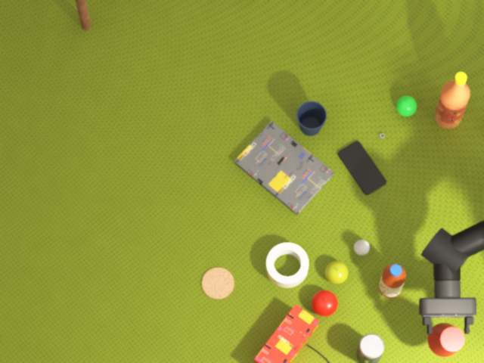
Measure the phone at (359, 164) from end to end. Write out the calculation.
Real size ≈ 14.8 cm
Edges: (347, 146), (377, 189)
Size in pixels = √((377 - 347)² + (189 - 146)²) = 52 px
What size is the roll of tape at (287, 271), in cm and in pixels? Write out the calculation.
Real size ≈ 12.2 cm
Edges: (287, 243), (287, 287)
Size in pixels = 287 - 243 = 44 px
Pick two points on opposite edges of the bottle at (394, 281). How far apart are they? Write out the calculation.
Real size ≈ 6.2 cm
Edges: (381, 277), (403, 284)
Size in pixels = √((403 - 381)² + (284 - 277)²) = 23 px
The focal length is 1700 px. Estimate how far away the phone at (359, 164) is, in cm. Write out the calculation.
Distance = focal length · real size / size in pixels = 1700 · 14.8 / 52 = 483.8 cm
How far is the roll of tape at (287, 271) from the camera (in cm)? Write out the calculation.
Distance = focal length · real size / size in pixels = 1700 · 12.2 / 44 = 471.4 cm
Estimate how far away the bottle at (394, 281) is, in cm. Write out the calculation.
Distance = focal length · real size / size in pixels = 1700 · 6.2 / 23 = 458.3 cm
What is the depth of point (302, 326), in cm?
454.2
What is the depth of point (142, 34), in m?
4.87
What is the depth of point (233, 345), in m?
4.59
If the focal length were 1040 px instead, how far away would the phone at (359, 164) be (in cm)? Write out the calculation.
Distance = focal length · real size / size in pixels = 1040 · 14.8 / 52 = 296.0 cm
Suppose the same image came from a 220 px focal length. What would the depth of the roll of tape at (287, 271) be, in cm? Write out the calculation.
Distance = focal length · real size / size in pixels = 220 · 12.2 / 44 = 61.0 cm
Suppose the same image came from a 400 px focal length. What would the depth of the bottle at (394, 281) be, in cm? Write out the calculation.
Distance = focal length · real size / size in pixels = 400 · 6.2 / 23 = 107.8 cm
